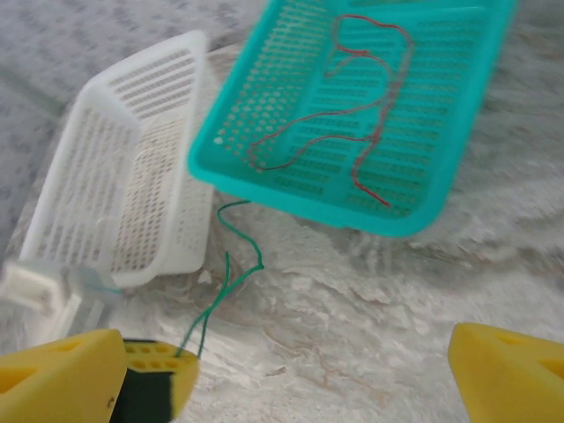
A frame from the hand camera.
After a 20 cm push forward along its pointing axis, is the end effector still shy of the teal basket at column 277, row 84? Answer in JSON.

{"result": true}

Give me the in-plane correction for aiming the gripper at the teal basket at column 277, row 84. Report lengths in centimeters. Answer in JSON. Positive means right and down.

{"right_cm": -0.7, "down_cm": -3.3}

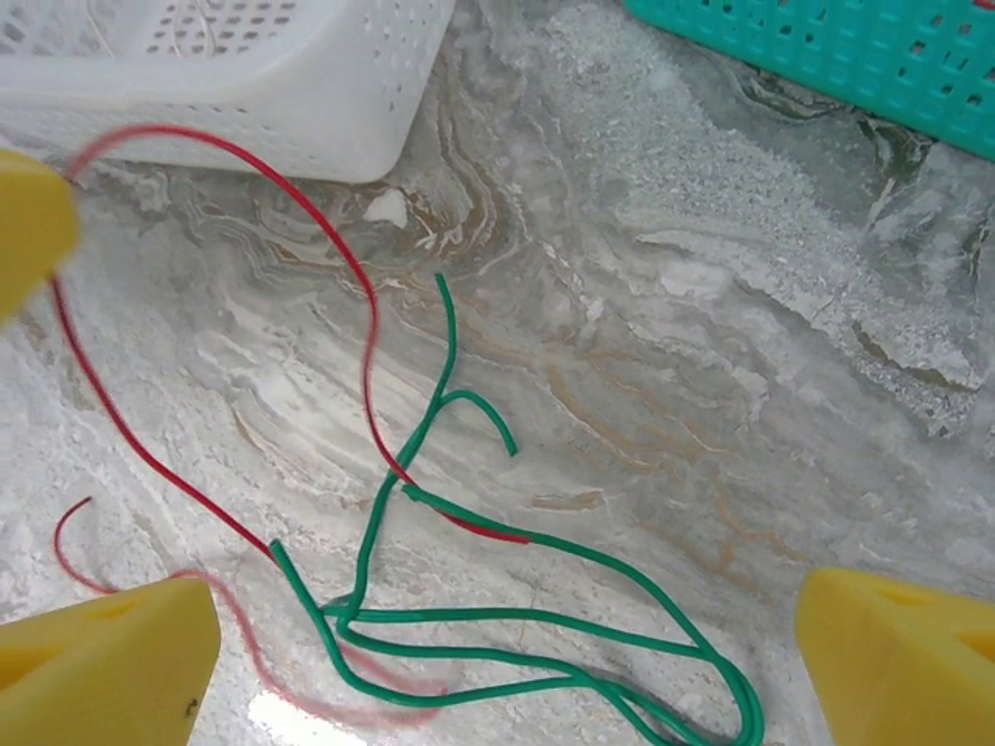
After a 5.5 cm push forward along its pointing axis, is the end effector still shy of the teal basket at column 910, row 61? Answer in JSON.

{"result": true}

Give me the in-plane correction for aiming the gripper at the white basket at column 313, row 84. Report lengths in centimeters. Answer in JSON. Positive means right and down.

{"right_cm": -5.4, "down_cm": -7.3}

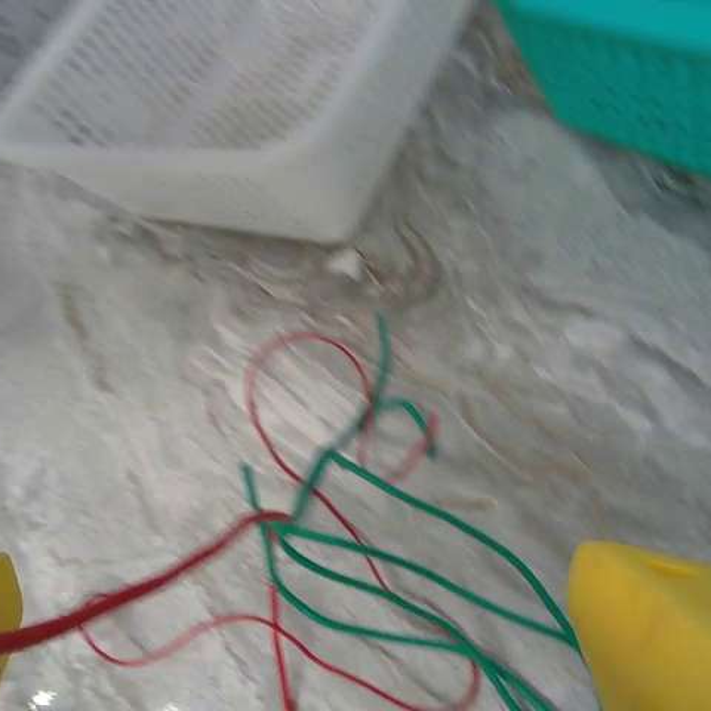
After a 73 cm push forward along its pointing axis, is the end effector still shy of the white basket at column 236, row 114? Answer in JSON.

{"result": false}

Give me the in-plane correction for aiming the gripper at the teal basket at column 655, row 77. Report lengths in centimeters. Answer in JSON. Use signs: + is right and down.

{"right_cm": 13.7, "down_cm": -7.5}

